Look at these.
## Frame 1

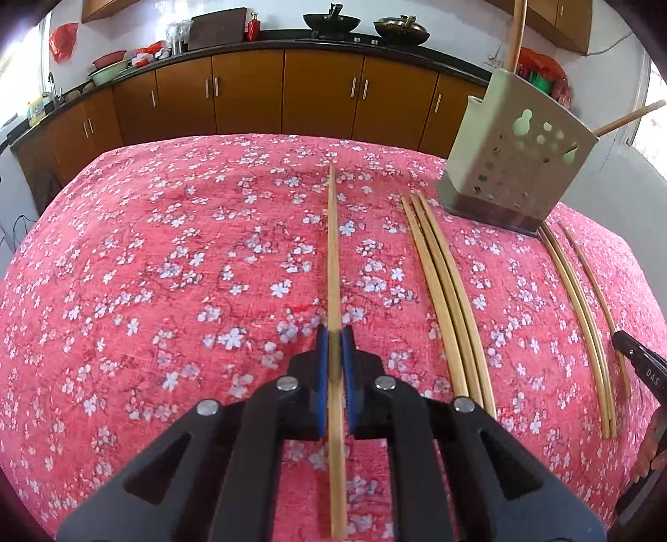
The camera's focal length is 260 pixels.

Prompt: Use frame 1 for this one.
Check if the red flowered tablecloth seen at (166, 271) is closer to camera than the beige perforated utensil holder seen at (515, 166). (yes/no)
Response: Yes

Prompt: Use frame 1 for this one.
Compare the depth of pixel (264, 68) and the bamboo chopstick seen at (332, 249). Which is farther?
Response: pixel (264, 68)

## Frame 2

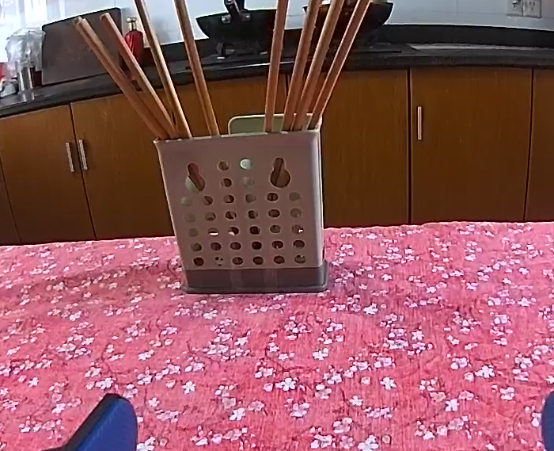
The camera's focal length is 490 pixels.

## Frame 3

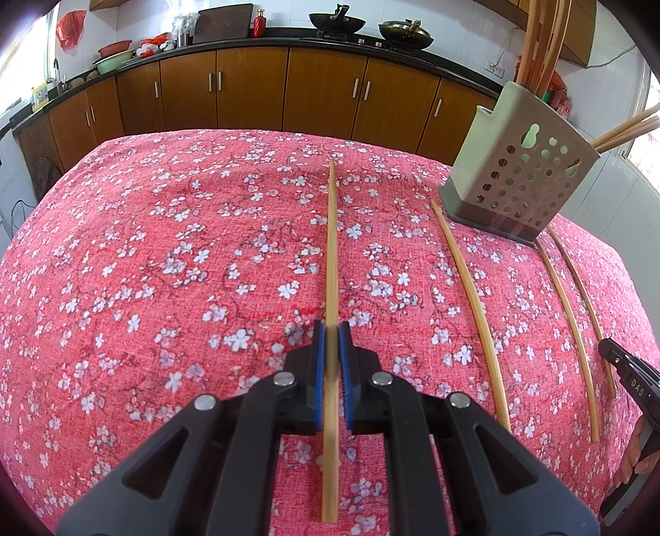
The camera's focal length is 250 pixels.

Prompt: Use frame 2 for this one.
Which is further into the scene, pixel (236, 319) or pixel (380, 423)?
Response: pixel (236, 319)

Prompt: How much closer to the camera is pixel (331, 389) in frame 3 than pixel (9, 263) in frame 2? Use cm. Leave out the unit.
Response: 43.6

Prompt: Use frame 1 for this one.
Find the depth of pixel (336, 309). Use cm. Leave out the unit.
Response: 13.1

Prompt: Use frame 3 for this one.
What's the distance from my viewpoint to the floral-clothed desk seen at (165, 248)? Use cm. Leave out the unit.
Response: 14.5

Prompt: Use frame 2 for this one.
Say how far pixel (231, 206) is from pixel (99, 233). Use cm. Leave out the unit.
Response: 148.8

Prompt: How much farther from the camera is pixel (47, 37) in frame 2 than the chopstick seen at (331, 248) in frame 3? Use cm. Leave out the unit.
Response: 183.9

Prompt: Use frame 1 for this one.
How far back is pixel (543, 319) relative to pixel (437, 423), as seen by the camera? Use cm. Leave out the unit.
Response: 8.6

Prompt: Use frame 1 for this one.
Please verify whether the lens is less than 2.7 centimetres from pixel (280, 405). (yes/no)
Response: No

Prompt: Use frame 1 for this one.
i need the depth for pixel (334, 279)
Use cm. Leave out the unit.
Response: 14.6

